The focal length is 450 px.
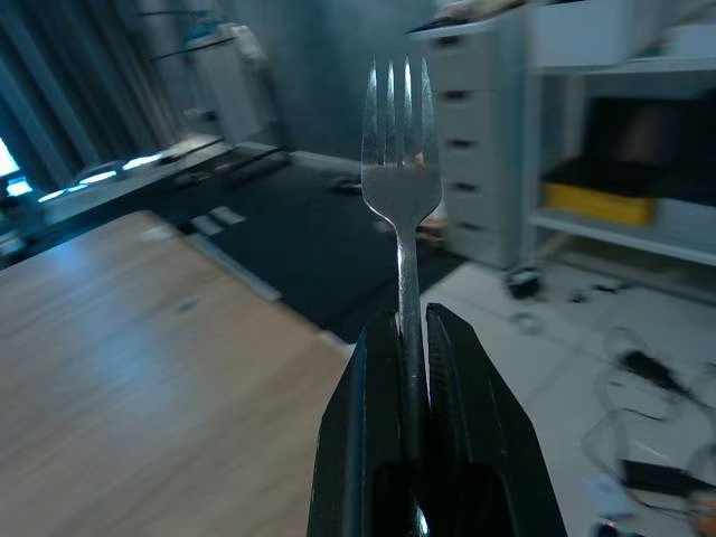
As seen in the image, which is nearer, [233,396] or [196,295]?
[233,396]

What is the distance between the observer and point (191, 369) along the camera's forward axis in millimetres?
291

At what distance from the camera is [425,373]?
0.293 feet

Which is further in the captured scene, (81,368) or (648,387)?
(648,387)

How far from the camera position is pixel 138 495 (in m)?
0.22

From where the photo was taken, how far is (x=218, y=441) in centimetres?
23.4

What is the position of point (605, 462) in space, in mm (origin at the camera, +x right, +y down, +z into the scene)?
(496, 399, 902)

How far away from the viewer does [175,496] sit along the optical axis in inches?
8.38

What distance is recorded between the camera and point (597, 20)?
995mm

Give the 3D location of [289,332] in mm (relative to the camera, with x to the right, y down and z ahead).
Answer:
(-44, 46, 297)

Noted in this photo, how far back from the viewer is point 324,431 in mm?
72

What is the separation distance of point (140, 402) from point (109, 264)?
0.26m

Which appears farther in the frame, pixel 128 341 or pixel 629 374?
pixel 629 374

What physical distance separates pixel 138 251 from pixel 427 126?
0.44 metres

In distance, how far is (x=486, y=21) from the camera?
1114mm

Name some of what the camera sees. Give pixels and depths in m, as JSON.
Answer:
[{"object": "fork", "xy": [403, 190], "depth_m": 0.126}]

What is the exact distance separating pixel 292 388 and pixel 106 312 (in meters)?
0.23

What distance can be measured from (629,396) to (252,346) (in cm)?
102.0
